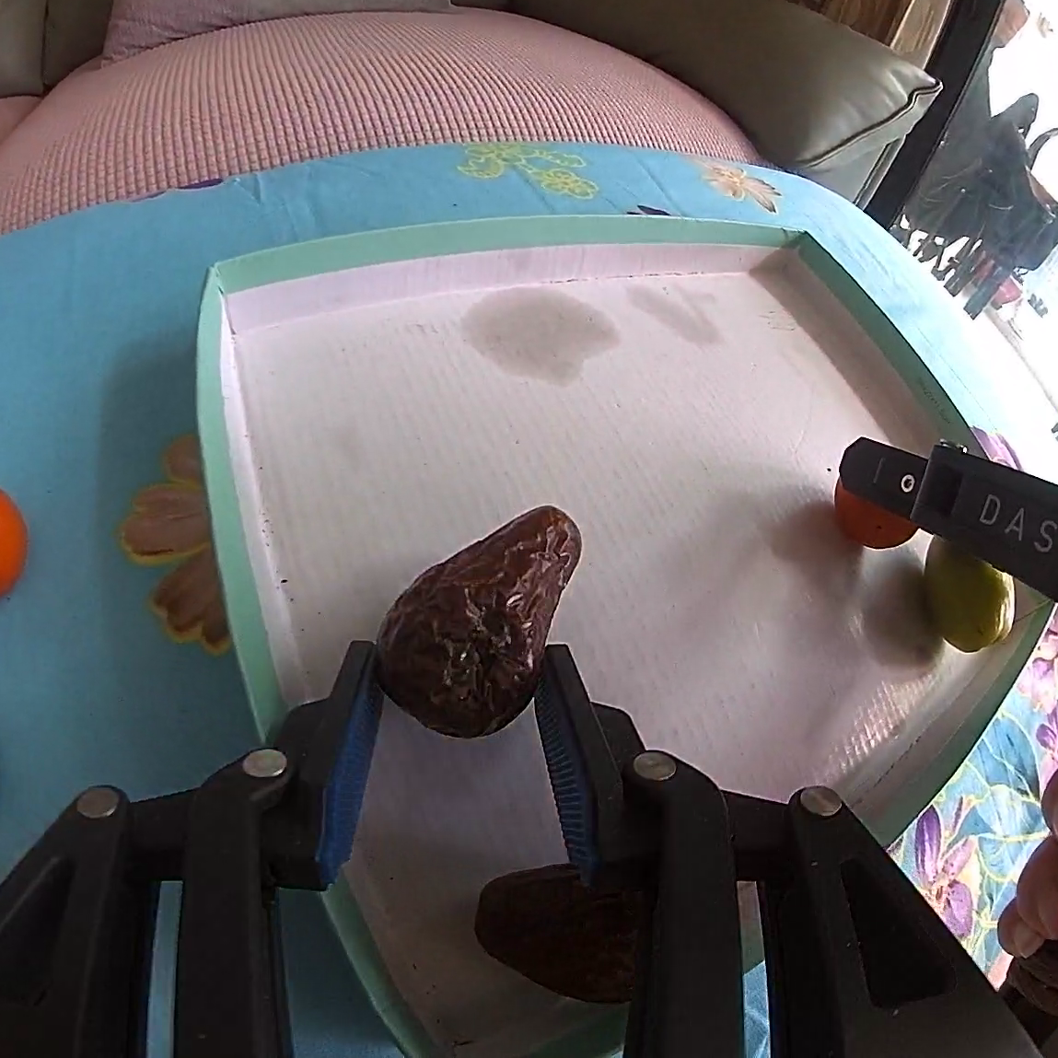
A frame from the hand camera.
Imagine wiping the image blank with a sideways stroke beginning at the right border. Does the blue flowered cloth at column 35, row 366 vanish ahead of the centre point?
A: no
B: yes
A
A puck slides from the blue flowered cloth at column 35, row 366 horizontally toward the right border of the image. Will it go over the image's central vertical line?
A: yes
B: no
A
